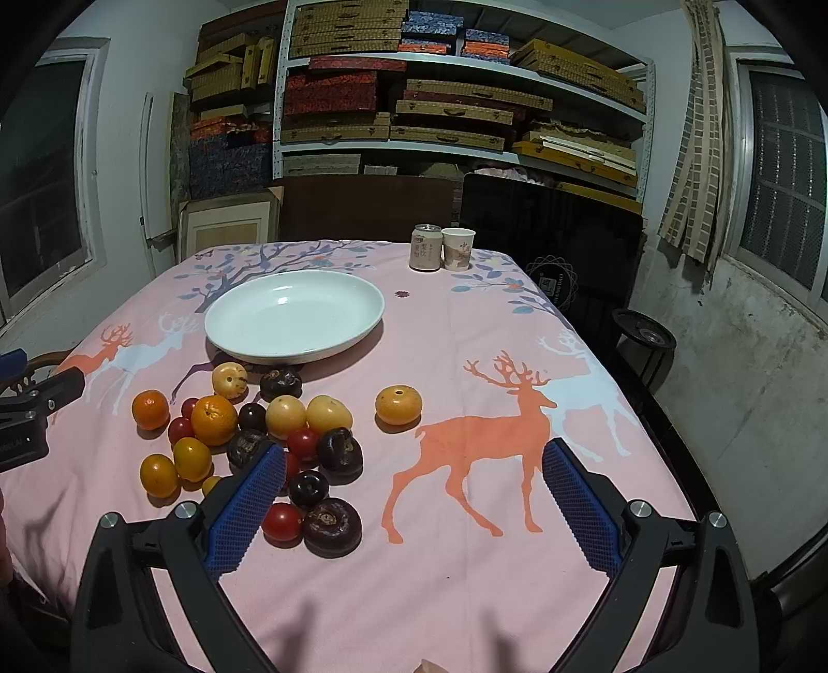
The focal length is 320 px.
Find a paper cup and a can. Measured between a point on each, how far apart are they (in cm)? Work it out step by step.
Paper cup: pixel (458, 239), depth ≈ 62.4 cm
Can: pixel (427, 237), depth ≈ 61.3 cm
Difference across the image ≈ 6.6 cm
Depth difference = 62.4 - 61.3 = 1.1 cm
Distance = sqrt(difference across the image^2 + depth difference^2) = sqrt(6.6^2 + 1.1^2) = 6.7 cm
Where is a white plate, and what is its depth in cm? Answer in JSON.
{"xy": [294, 316], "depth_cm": 44.5}
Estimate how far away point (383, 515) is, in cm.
22.0
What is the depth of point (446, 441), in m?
0.29
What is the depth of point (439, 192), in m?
1.36
